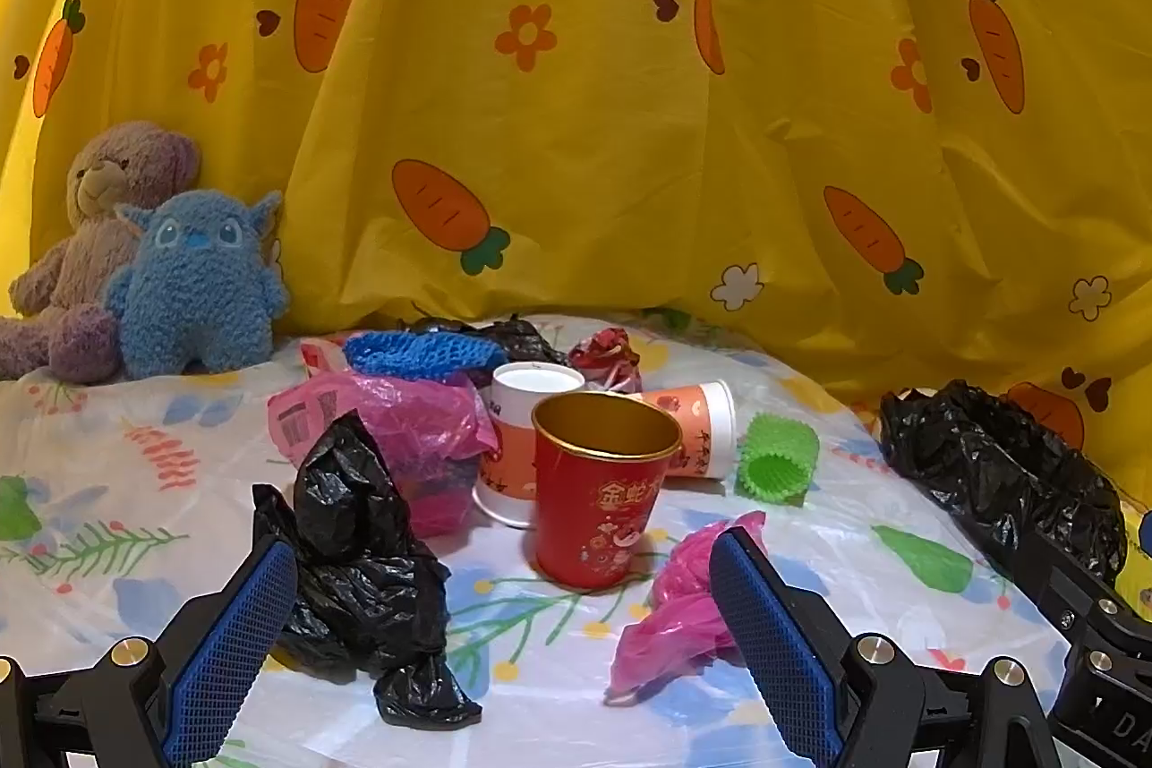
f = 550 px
Prompt: With a horizontal ruler's zero at the left edge of the photo, which has the larger reading, the red paper cup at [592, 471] or the blue monster?
Response: The red paper cup

Prompt: Turn the image a quarter turn counterclockwise. Which of the red paper cup or the blue monster would then be further left?
Response: The blue monster

Prompt: If the blue monster were perfectly sharp in this shot, would any blur on the red paper cup come from it being in front of the focus or behind the focus?
Response: In front of the focus

Prompt: Taking x to grow rightward, would the offset dx = x_centre - x_object for the blue monster be positive or negative?
Response: Positive

